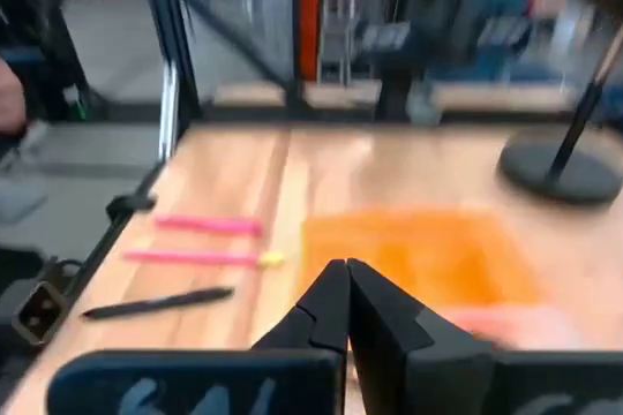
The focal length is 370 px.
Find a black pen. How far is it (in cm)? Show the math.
Location: (205, 295)
Endpoints: (83, 316), (234, 291)
Apparent span = √((234 − 83)² + (316 − 291)²) = 153 px
Physical span ≈ 14.2 cm
Depth = focal length × physical span / apparent span = 370 × 14.2 / 153 = 34.3 cm
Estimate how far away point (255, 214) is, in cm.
47.1
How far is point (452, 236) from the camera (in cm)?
42.9
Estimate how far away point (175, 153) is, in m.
0.587
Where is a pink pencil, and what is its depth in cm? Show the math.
Location: (246, 226)
Endpoints: (156, 221), (260, 228)
Apparent span = √((260 − 156)² + (228 − 221)²) = 104 px
Physical span ≈ 13.2 cm
Depth = focal length × physical span / apparent span = 370 × 13.2 / 104 = 47.0 cm
